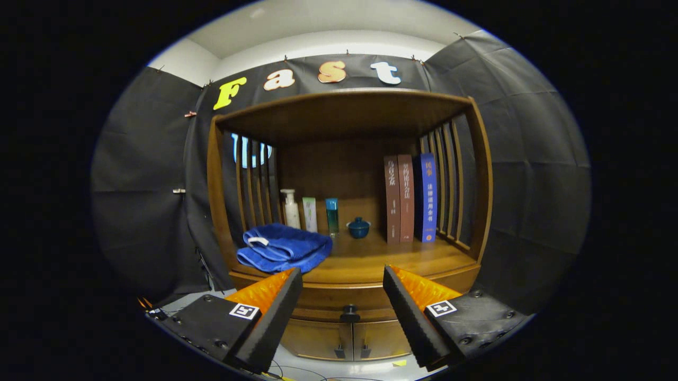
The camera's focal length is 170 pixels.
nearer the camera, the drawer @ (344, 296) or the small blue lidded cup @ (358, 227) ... the drawer
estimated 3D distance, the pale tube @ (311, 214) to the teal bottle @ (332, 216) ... 6.7 cm
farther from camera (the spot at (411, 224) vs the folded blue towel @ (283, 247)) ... the spot at (411, 224)
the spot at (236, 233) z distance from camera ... 103.2 cm
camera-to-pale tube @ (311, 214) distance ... 54.0 cm
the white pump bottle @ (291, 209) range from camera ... 54.6 cm
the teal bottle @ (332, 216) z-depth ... 54.0 cm
